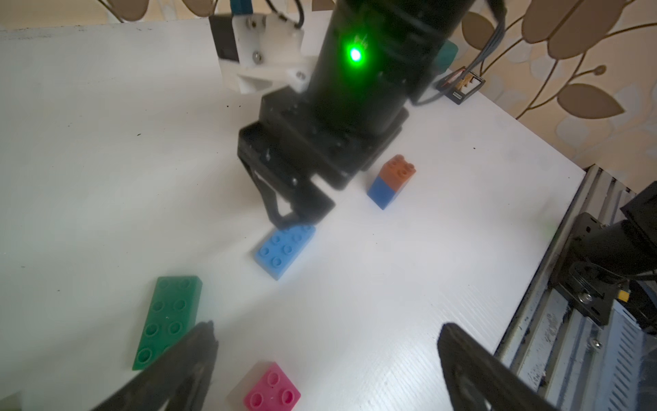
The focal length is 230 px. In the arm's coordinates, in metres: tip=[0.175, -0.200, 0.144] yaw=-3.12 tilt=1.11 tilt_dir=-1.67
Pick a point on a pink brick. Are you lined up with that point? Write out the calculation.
Pink brick: at (272, 389)
Going straight down, the gripper lands at: (292, 359)
Offset right in the image ≈ -0.015 m
Offset up in the image ≈ -0.020 m
Image right, in the arm's axes = (cos(yaw), sin(yaw)) = (cos(-3.12), sin(-3.12)) = (-1.000, -0.022)
Image up, in the arm's axes = (-sin(yaw), cos(yaw)) = (0.022, -1.000)
Move = offset right · image right + offset up · image up = -0.015 · (-1.000, -0.022) + (-0.020) · (0.022, -1.000) = (0.015, 0.020) m
Target = tip + move = (0.175, -0.200) + (0.015, 0.020) = (0.190, -0.180) m
Length of the move = √(0.015² + 0.020²) = 0.025 m
Lined up (within 0.02 m)? 0.025 ≥ 0.02, so no
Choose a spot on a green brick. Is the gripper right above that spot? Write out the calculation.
Green brick: at (167, 320)
Going straight down, the gripper lands at: (292, 359)
Offset right in the image ≈ -0.103 m
Offset up in the image ≈ 0.022 m
Image right, in the arm's axes = (cos(yaw), sin(yaw)) = (cos(-3.12), sin(-3.12)) = (-1.000, -0.022)
Image up, in the arm's axes = (-sin(yaw), cos(yaw)) = (0.022, -1.000)
Move = offset right · image right + offset up · image up = -0.103 · (-1.000, -0.022) + 0.022 · (0.022, -1.000) = (0.103, -0.020) m
Target = tip + move = (0.175, -0.200) + (0.103, -0.020) = (0.278, -0.220) m
Length of the move = √(0.103² + (-0.020)²) = 0.105 m
Lined up (within 0.02 m)? 0.105 ≥ 0.02, so no
